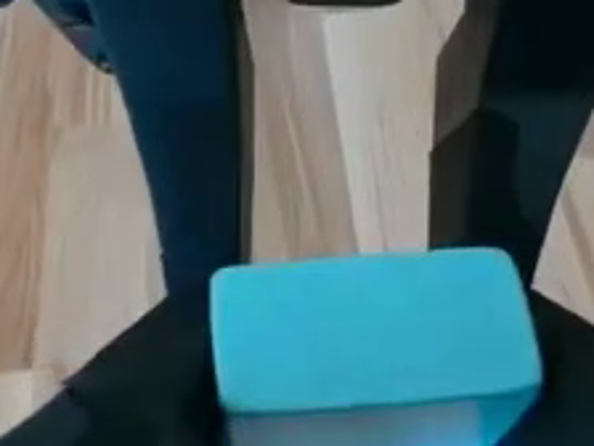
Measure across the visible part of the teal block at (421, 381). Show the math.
Actual size ≈ 3.0 cm
Opposite edges: (221, 402), (540, 370)
Size in pixels = √((540 − 221)² + (402 − 370)²) = 321 px
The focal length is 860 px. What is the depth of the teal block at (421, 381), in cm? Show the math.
Distance = focal length × actual size ÷ size in pixels = 860 × 3.0 ÷ 321 = 8.0 cm
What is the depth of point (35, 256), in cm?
36.9
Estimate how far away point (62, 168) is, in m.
0.396
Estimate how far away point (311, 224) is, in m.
0.371
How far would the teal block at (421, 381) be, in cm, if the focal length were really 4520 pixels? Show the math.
Distance = focal length × actual size ÷ size in pixels = 4520 × 3.0 ÷ 321 = 42.2 cm
